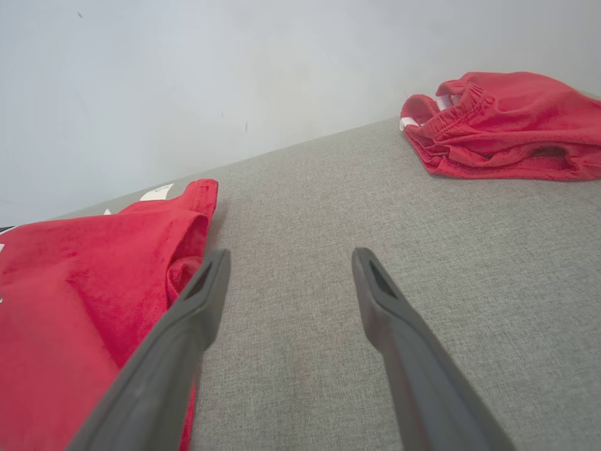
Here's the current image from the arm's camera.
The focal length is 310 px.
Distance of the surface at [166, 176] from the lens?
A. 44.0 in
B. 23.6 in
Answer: B.
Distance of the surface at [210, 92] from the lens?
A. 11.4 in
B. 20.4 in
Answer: B.
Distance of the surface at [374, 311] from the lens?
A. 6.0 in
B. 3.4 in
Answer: B.
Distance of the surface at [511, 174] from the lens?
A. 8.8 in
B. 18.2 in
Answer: A.
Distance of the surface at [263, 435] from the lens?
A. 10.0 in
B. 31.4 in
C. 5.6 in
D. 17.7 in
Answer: C.
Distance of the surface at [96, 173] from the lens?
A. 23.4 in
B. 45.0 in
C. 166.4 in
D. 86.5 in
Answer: A.
